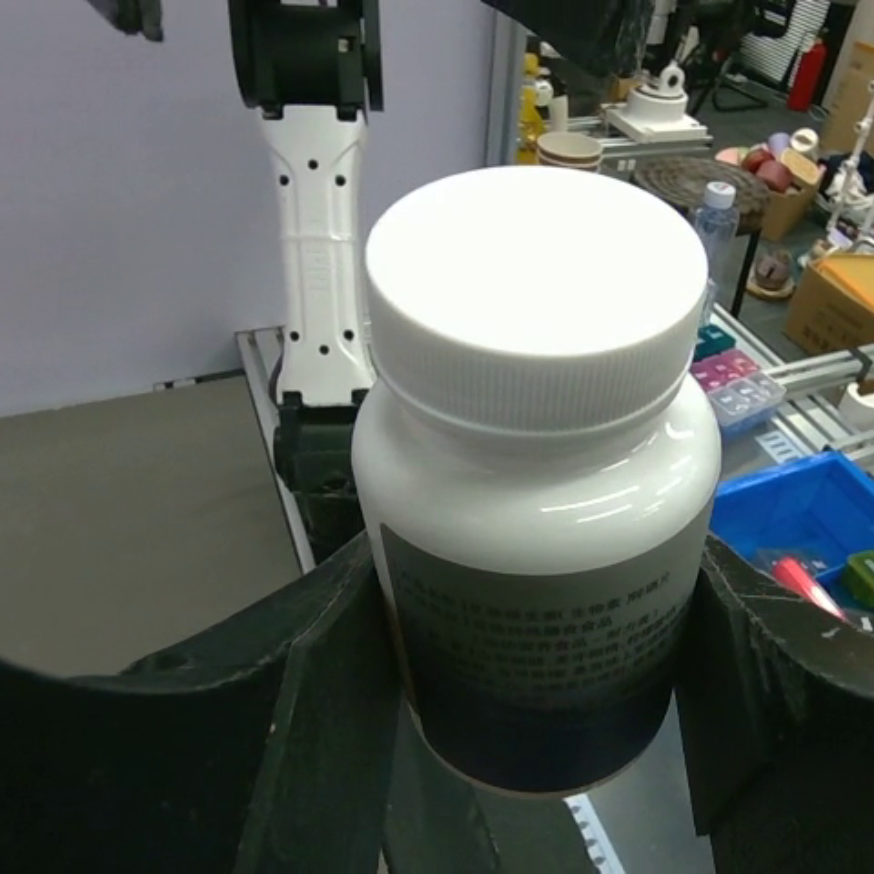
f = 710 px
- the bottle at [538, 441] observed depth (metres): 0.074
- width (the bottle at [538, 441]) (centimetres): 4.6
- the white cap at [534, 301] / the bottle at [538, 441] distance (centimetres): 1.4
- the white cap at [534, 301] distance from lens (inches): 2.9
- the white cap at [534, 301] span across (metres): 0.035
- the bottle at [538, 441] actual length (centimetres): 9.4
